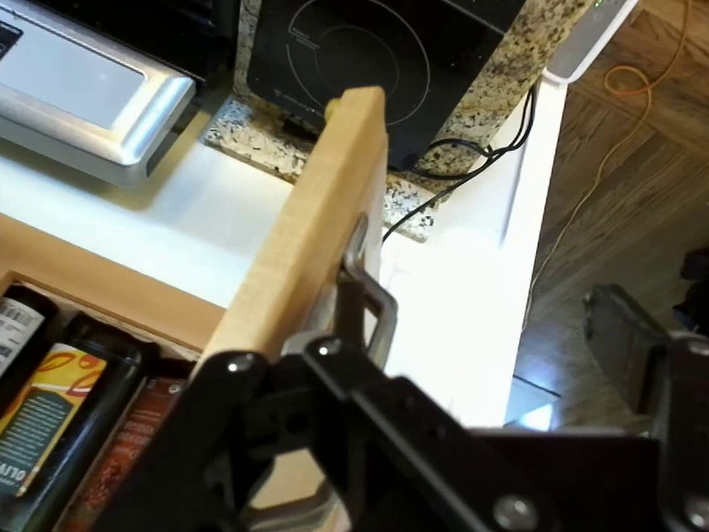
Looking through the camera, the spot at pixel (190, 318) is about 45.6 centimeters away.
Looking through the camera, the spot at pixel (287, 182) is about 92.8 centimeters away.
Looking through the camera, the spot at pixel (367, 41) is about 70.4 centimeters away.
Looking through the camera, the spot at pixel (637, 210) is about 204.9 centimeters away.
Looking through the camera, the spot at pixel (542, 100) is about 122.8 centimeters away.
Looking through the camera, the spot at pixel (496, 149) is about 96.3 centimeters away.
